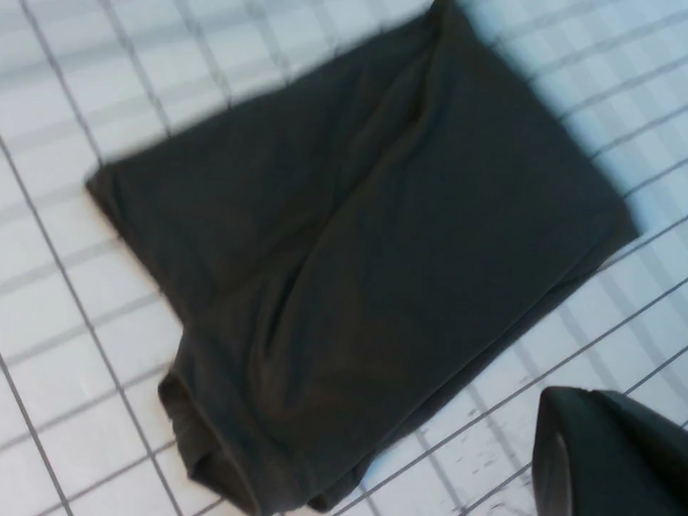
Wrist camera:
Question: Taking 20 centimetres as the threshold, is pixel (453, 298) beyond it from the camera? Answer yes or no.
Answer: yes

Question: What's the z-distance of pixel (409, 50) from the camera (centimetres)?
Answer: 46.9 centimetres

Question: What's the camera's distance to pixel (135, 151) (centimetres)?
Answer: 39.0 centimetres

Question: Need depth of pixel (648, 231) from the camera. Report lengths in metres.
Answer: 0.502 metres

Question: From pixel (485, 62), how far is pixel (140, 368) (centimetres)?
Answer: 31.6 centimetres

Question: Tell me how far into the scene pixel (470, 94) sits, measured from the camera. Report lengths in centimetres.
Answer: 45.8 centimetres

